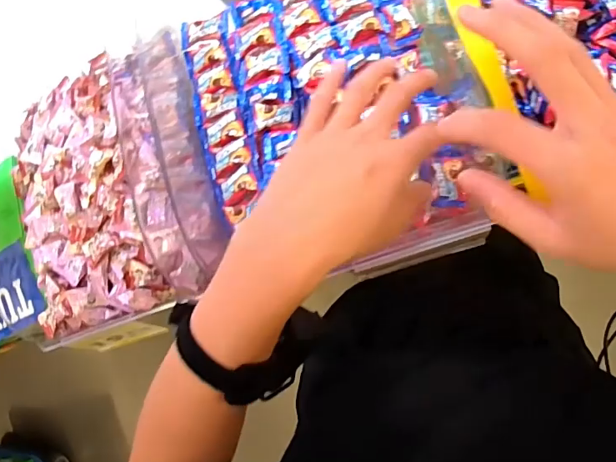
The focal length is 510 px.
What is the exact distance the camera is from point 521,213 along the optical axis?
0.776 feet

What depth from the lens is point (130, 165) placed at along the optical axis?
1.587ft

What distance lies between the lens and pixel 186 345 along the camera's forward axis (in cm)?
31.6

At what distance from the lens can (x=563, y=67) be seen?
197 millimetres

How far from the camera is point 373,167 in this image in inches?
11.63

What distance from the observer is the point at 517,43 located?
20.3cm

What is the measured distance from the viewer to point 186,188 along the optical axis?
0.478m

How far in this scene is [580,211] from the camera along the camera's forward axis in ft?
0.660
